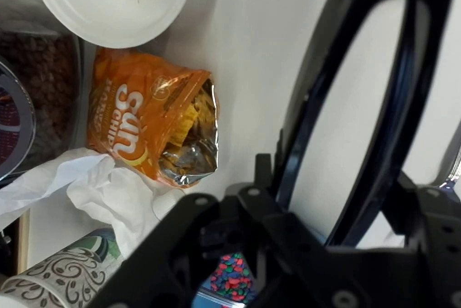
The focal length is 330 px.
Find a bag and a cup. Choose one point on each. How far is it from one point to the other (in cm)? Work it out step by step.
Bag: pixel (130, 112), depth: about 27.0 cm
Cup: pixel (71, 272), depth: about 33.8 cm
Offset in the image plane: about 17.7 cm
Depth offset = 33.8 - 27.0 = 6.8 cm
Distance = sqrt(offset in the image plane^2 + depth offset^2) = sqrt(17.7^2 + 6.8^2) = 19.0 cm
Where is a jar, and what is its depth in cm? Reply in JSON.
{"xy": [51, 80], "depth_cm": 28.2}
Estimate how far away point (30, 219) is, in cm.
46.0
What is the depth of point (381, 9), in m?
0.266
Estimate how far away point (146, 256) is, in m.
0.090
